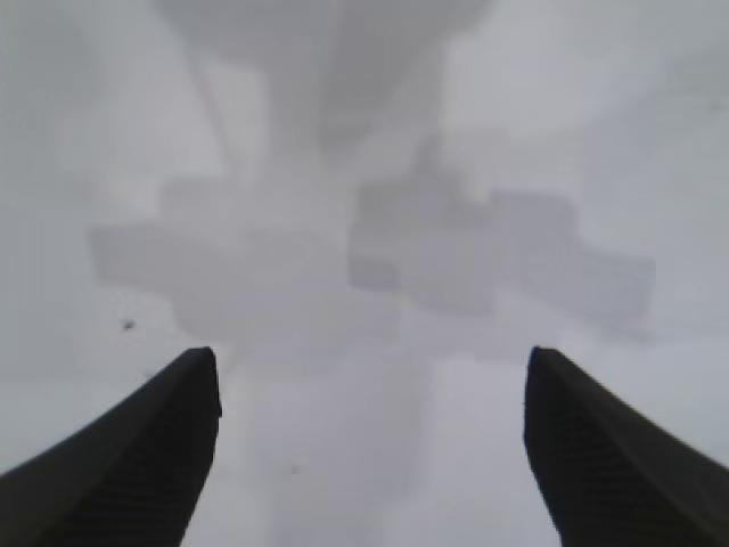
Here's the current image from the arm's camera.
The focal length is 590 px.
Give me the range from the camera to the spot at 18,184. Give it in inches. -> 8.3 in
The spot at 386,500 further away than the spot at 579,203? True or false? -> True
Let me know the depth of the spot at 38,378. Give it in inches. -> 9.6 in
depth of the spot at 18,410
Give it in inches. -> 9.9 in
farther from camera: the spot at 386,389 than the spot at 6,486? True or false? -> True
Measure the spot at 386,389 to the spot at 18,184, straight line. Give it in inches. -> 6.0 in
